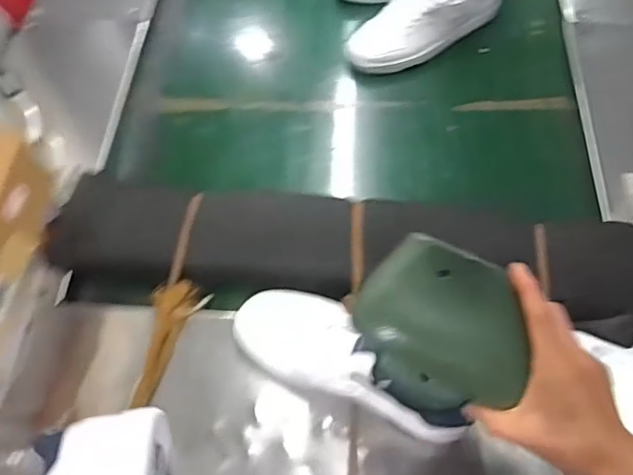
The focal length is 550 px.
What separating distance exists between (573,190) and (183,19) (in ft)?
2.415

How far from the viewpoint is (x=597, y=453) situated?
415 mm

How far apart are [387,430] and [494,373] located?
28.9cm

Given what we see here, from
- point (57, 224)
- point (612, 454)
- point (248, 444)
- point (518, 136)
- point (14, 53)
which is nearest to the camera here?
point (612, 454)

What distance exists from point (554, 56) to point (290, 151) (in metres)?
0.481

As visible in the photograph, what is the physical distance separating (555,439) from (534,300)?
0.355ft

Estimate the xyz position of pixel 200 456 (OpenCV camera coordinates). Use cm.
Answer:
(-14.3, 27.0, 69.5)

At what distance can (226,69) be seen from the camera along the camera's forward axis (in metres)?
1.019

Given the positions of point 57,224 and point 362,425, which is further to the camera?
point 57,224

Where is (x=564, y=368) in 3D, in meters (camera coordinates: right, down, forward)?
(0.199, 0.104, 0.444)

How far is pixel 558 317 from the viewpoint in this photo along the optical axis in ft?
1.516

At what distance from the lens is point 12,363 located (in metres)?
0.741

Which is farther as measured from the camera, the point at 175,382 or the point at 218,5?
the point at 218,5

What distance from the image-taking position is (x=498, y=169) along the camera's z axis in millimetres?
911

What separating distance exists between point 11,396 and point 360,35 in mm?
777

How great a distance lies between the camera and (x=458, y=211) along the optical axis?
0.837 m

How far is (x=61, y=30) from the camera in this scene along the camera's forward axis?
110.9 centimetres

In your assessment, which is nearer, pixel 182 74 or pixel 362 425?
pixel 362 425

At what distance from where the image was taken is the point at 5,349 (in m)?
0.736

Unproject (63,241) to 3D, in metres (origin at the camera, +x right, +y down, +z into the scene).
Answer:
(-0.370, 0.005, 0.820)

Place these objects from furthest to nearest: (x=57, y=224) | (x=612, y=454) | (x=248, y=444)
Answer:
(x=57, y=224) → (x=248, y=444) → (x=612, y=454)

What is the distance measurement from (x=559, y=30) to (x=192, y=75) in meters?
0.655

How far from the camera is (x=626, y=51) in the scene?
3.067 ft
